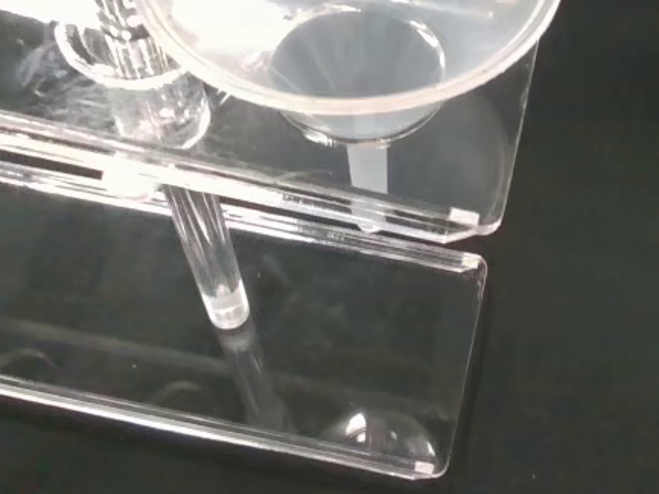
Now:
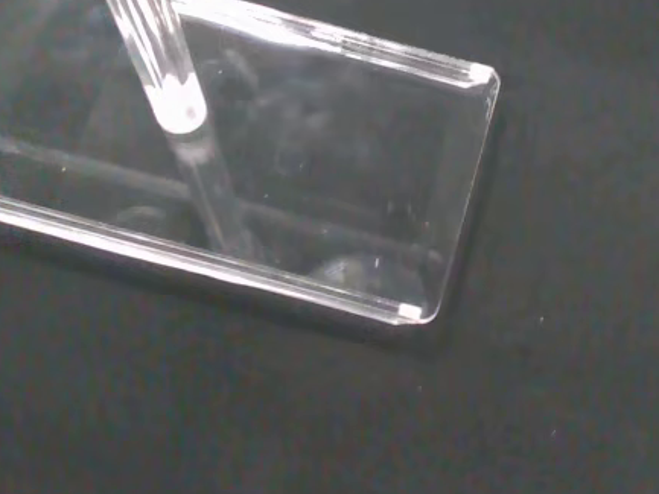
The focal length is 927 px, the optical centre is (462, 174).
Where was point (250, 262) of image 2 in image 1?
[285, 432]
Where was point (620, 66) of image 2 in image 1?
[587, 248]
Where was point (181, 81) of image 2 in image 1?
[231, 289]
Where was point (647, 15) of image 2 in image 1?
[607, 204]
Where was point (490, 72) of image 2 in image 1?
[479, 259]
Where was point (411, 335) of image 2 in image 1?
[426, 488]
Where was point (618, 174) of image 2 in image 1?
[590, 341]
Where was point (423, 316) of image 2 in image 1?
[436, 471]
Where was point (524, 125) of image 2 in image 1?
[510, 302]
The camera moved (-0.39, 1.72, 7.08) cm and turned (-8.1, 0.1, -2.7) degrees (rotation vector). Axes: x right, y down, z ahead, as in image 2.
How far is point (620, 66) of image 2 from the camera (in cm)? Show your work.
Same point in image 1: (587, 248)
Lens distortion: small
With the camera's turn undone = (587, 248) rotated by (8.1, -0.1, 2.7) degrees = (585, 123)
Shift in y = 123 - 66 = 57 px
Pixels from centre = 123 - 174 = -51 px
Depth = (focal length · move down - pixels from centre · move ahead) / shift = (927 · 1.72 - (-51) · 7.08) / 57 = (1594.44 - (-361.08)) / 57 = 1955.52 / 57 = 34.3 cm
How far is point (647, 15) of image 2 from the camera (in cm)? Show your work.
Same point in image 1: (607, 204)
Lens distortion: small
With the camera's turn undone = (607, 204) rotated by (8.1, -0.1, 2.7) degrees = (608, 79)
Shift in y = 79 - 15 = 64 px
Pixels from centre = 79 - 174 = -95 px
Depth = (focal length · move down - pixels from centre · move ahead) / shift = (927 · 1.72 - (-95) · 7.08) / 64 = (1594.44 - (-672.6)) / 64 = 2267.04 / 64 = 35.4 cm
